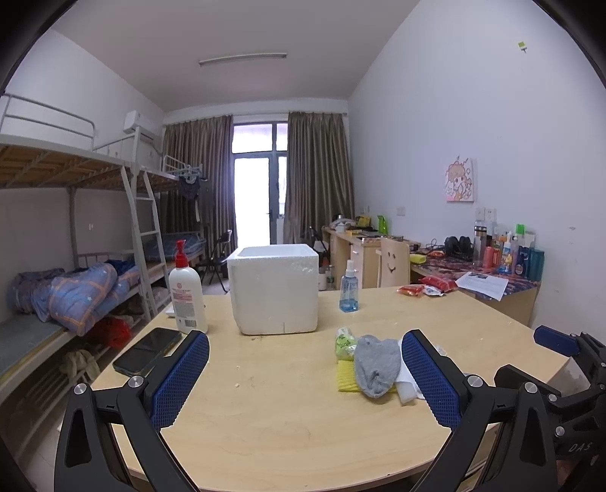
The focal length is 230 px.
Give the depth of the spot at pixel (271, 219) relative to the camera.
About 392.8cm
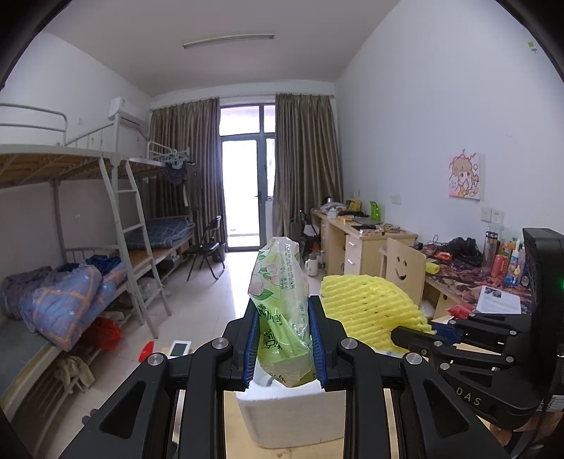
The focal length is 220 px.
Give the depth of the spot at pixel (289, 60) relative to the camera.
About 241.4cm
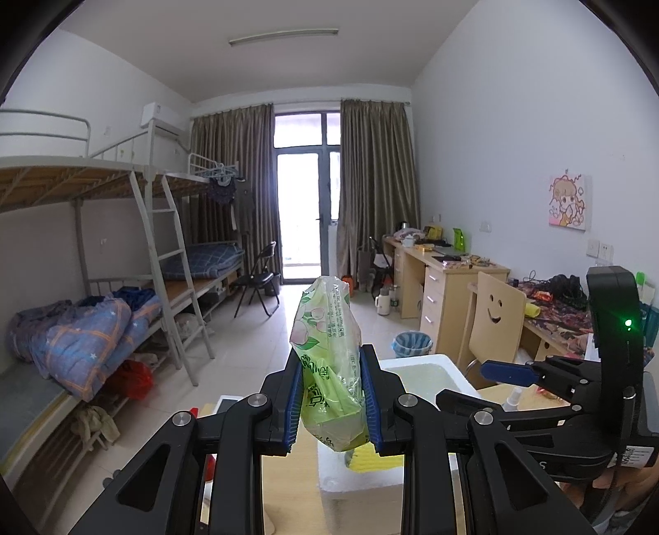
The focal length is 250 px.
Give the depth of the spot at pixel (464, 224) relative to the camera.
About 214.4cm
